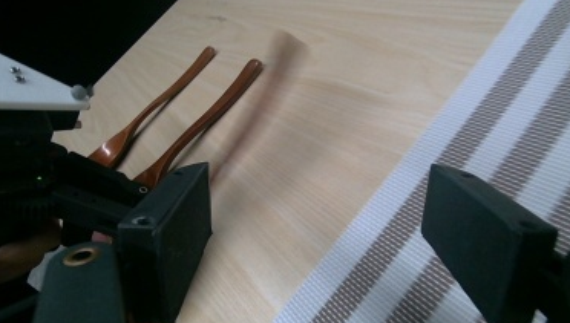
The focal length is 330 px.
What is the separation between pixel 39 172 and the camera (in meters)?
0.182

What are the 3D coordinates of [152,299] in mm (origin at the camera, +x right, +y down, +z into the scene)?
(-27, 28, 67)

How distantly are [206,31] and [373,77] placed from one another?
25.3cm

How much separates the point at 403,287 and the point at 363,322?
2.0 centimetres

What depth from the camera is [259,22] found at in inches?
12.69

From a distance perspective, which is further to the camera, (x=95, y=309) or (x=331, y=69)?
(x=331, y=69)

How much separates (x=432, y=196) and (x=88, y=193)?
185mm

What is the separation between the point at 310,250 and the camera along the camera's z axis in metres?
0.156

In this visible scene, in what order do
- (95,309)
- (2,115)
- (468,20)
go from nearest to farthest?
1. (95,309)
2. (2,115)
3. (468,20)

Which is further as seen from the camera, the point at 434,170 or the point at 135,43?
the point at 135,43

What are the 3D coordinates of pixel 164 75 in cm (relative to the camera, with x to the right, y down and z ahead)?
(-13.4, -9.6, 37.1)

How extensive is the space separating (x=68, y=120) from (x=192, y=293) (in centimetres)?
11.3

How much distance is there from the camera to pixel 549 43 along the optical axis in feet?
0.494

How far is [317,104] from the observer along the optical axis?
0.692 ft

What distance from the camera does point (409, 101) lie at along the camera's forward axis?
175 millimetres

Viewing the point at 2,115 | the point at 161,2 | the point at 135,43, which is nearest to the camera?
the point at 2,115

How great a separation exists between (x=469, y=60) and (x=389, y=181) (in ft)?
0.255

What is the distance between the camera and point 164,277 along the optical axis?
6.7cm

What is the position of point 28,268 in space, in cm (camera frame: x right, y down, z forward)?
(-16.0, 6.7, 20.7)

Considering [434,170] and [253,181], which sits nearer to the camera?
[434,170]

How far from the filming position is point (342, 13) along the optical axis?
25.5 centimetres

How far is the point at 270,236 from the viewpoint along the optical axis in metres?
0.173

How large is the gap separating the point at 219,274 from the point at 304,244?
1.99 inches
